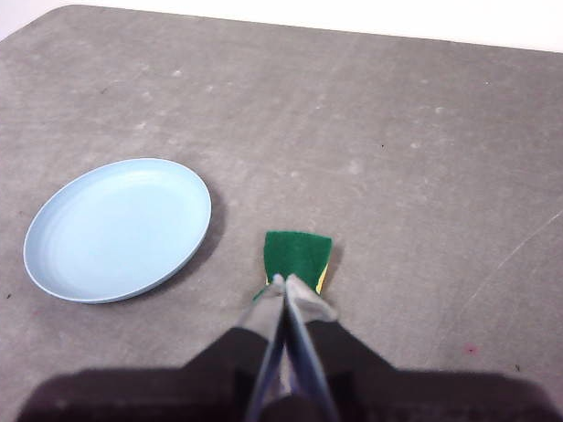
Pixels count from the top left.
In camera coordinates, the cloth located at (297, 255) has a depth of 393 millimetres.
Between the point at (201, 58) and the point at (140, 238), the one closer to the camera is the point at (140, 238).
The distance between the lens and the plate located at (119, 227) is 474 millimetres.
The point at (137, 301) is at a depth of 416 millimetres.
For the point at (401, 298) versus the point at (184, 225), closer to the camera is the point at (401, 298).
